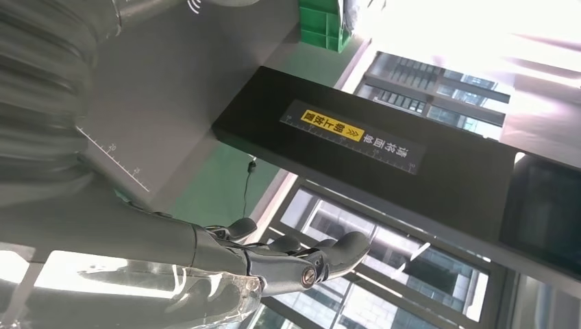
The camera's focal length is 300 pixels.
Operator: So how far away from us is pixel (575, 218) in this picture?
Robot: Roughly 294 millimetres
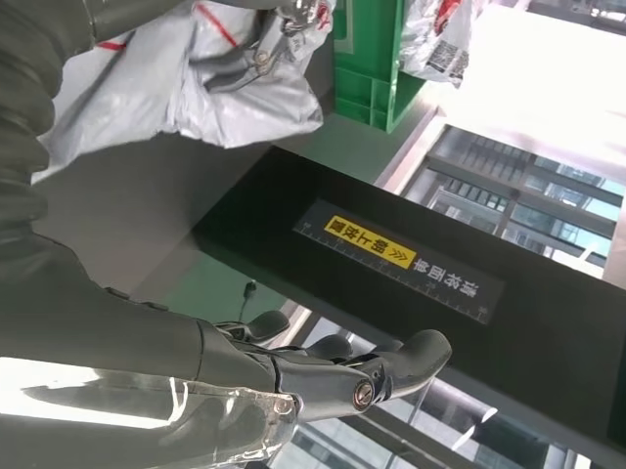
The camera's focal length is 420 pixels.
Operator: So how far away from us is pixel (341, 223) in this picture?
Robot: Roughly 394 millimetres
